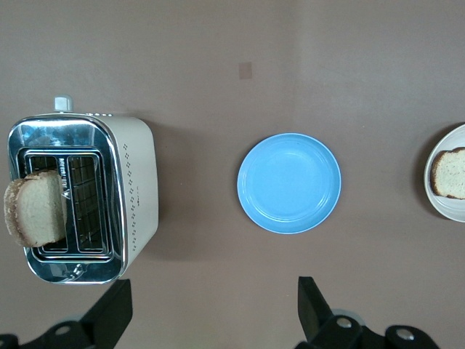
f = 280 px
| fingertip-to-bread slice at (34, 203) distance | 32.4 centimeters |
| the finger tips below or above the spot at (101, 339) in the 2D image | Above |
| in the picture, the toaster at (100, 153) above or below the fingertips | Above |
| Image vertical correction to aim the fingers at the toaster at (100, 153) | Up |
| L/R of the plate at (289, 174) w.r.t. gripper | Right |
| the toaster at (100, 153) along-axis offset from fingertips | 21.7 centimeters |
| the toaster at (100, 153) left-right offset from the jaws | Left 16.9 centimeters |
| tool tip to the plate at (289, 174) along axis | 39.1 centimeters |
